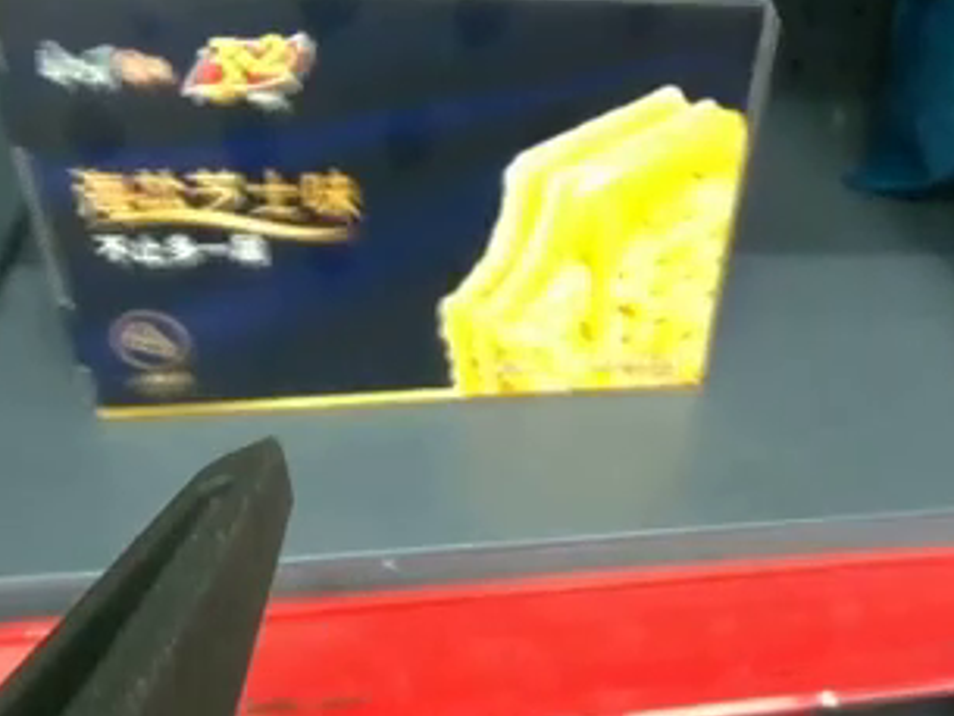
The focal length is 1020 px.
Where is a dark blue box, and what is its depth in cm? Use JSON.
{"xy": [373, 201], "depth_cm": 24.1}
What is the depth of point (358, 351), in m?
0.267
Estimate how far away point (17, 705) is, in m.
0.078
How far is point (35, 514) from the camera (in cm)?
23.7
